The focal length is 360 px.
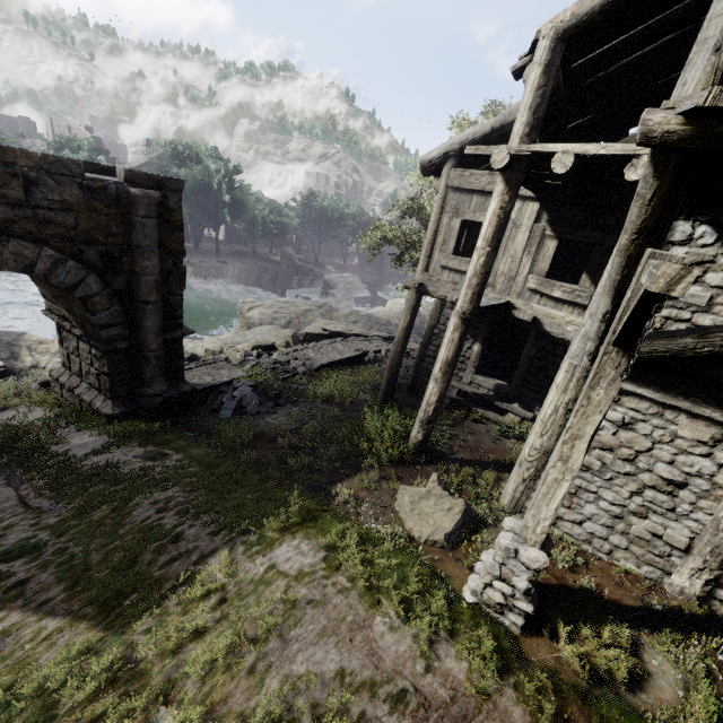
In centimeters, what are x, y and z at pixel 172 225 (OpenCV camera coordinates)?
(-455, -327, 869)

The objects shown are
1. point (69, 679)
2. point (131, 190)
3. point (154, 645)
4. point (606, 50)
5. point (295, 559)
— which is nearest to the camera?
point (69, 679)

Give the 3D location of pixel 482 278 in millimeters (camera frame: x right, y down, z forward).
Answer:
(2265, -1549, 6742)

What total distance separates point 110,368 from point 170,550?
542 centimetres

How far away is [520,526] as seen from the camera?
472cm

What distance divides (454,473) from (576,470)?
4253 mm

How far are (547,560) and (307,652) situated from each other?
299 cm

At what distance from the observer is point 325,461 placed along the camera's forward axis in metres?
7.98

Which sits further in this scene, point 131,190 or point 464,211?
point 464,211

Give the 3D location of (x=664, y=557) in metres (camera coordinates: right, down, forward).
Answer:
(4.67, 3.02, 5.57)

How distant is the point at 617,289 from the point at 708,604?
16.1ft

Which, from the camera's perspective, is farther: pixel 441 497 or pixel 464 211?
pixel 464 211

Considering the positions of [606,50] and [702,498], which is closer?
[702,498]

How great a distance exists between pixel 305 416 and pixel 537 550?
23.6 feet

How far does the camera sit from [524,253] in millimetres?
8477

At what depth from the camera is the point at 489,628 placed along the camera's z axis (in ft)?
15.0

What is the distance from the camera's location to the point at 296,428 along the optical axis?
9766mm

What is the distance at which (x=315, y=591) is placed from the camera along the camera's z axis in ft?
15.4

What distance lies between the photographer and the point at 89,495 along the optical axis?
6.07m

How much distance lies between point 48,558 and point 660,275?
7335 mm

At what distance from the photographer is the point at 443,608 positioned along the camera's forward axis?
15.2 feet

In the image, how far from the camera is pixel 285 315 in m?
23.8

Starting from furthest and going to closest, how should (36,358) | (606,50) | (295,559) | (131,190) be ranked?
(36,358) > (131,190) > (606,50) > (295,559)
